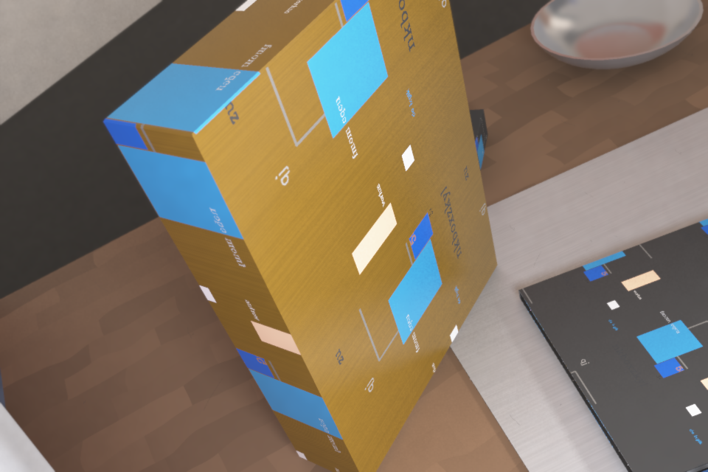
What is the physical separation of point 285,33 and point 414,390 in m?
0.26

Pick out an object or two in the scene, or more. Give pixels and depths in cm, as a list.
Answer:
- bowl [613, 30]: 74.3 cm

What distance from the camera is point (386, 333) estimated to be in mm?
423

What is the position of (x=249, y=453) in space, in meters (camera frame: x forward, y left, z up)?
(0.486, 0.070, -0.146)

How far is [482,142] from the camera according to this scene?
25.58 inches

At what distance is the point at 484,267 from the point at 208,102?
0.30 meters

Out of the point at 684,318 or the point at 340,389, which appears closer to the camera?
the point at 340,389

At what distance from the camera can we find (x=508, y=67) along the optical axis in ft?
2.46

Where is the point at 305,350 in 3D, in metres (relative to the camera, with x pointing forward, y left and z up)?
(0.358, 0.024, -0.057)

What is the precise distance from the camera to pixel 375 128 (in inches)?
14.58

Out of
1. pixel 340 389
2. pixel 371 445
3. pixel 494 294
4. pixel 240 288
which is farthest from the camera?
pixel 494 294

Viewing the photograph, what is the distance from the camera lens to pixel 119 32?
9.295 feet

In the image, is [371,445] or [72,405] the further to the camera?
[72,405]

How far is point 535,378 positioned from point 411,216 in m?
0.14

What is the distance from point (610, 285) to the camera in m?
0.49

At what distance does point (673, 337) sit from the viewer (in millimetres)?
452

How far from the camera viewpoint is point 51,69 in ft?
8.59

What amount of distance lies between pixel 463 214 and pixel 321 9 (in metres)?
0.20
